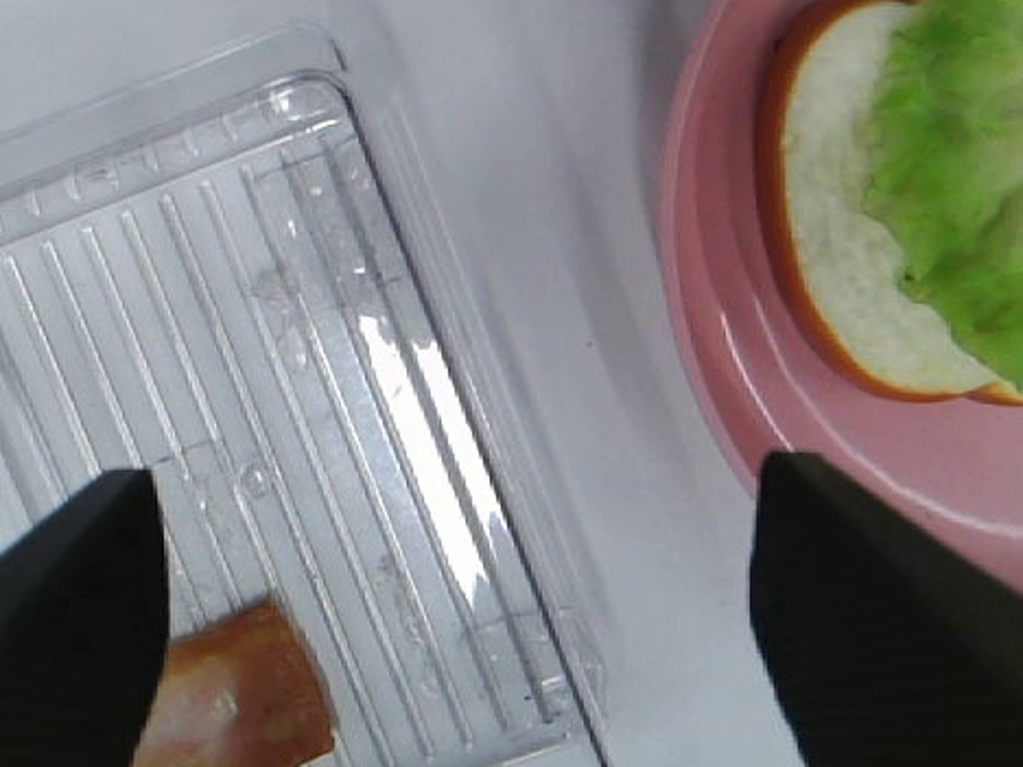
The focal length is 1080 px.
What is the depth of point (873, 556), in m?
0.093
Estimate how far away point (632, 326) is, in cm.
27.4
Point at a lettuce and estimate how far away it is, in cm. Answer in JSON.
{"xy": [1010, 125], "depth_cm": 23.6}
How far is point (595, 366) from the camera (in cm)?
27.6
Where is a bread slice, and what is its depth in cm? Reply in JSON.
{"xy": [836, 258], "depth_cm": 24.6}
